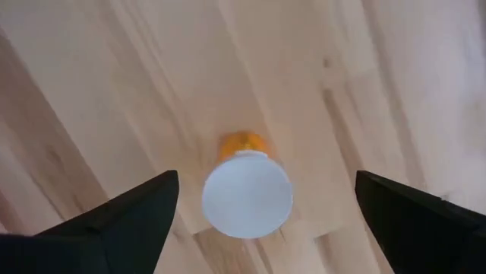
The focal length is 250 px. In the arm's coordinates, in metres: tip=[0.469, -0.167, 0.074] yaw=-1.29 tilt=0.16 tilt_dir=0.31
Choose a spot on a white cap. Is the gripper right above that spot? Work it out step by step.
White cap: at (247, 193)
Where the gripper would land: (269, 173)
Gap right in the picture ~ -0.011 m
Gap up in the picture ~ -0.009 m
Picture right, in the arm's axes = (cos(yaw), sin(yaw)) = (cos(-1.29), sin(-1.29)) = (0.277, -0.961)
Picture up, in the arm's axes = (-sin(yaw), cos(yaw)) = (0.961, 0.277)
Move = gap right * picture right + gap up * picture up = -0.011 * (0.277, -0.961) + (-0.009) * (0.961, 0.277) = (-0.012, 0.008) m
Goal = tip + move = (0.469, -0.167) + (-0.012, 0.008) = (0.457, -0.159) m
Length of the move = sqrt((-0.012)**2 + 0.008**2) = 0.014 m
Lined up (within 0.02 m)? 0.014 < 0.02, so yes
